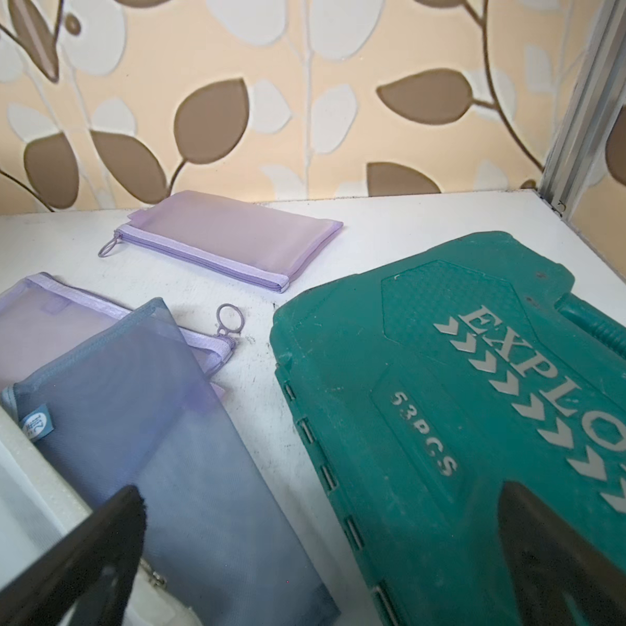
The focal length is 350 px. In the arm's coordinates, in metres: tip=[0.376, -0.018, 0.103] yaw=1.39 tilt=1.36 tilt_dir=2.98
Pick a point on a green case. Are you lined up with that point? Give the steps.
Green case: pixel (460, 381)
Spot straight below the gripper: (327, 606)
Error right in the image ≈ 0.068 m
Error up in the image ≈ 0.071 m
Image right, in the arm's axes = (cos(yaw), sin(yaw)) = (cos(1.39), sin(1.39)) = (0.180, 0.984)
Image up, in the arm's axes = (-sin(yaw), cos(yaw)) = (-0.984, 0.180)
Move = error right × image right + error up × image up = 0.068 × (0.180, 0.984) + 0.071 × (-0.984, 0.180) = (-0.058, 0.080) m
Goal = tip + move = (0.376, -0.018) + (-0.058, 0.080) = (0.318, 0.062) m
Length of the move = √((-0.058)² + 0.080²) = 0.099 m
Lined up (within 0.02 m)? 0.099 ≥ 0.02, so no
